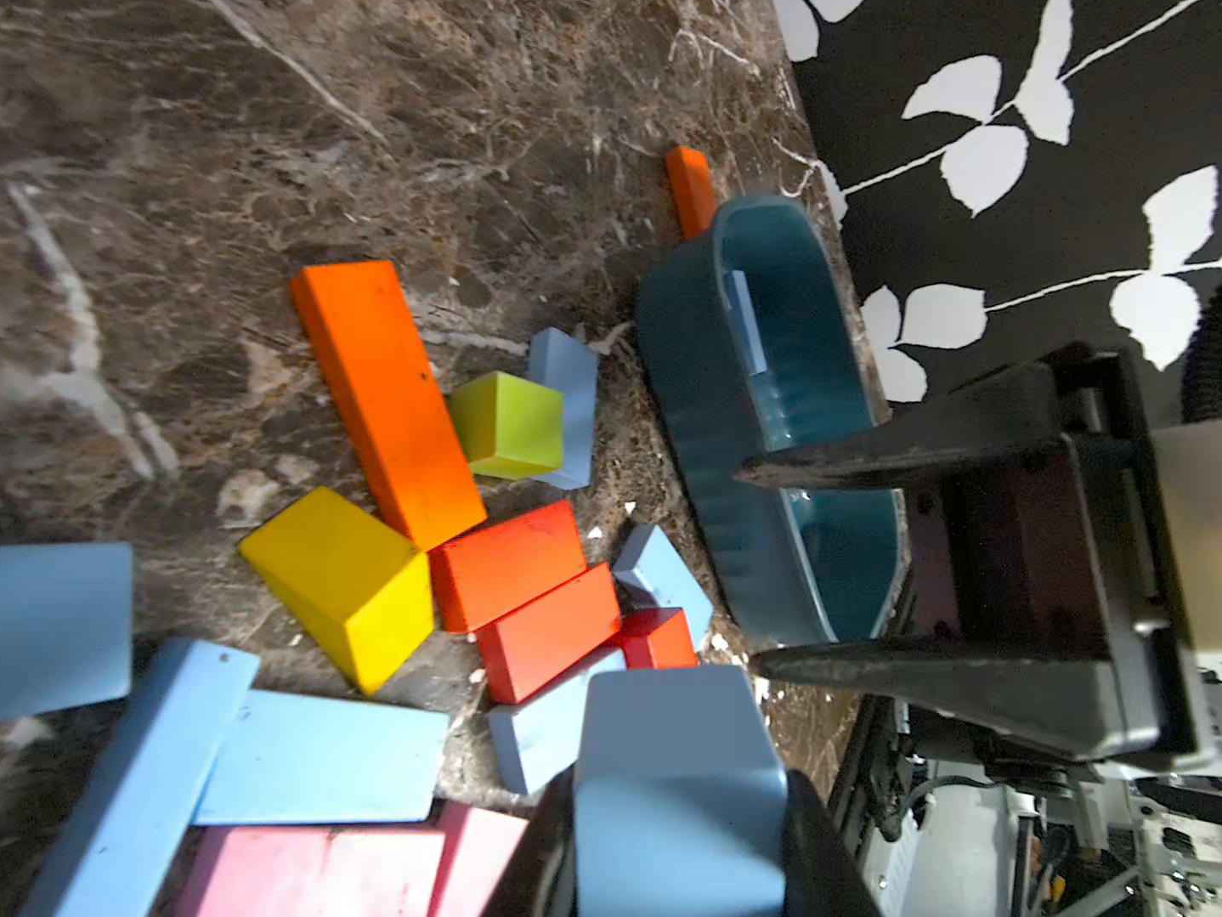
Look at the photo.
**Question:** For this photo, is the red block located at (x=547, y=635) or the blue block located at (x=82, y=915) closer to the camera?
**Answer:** The blue block

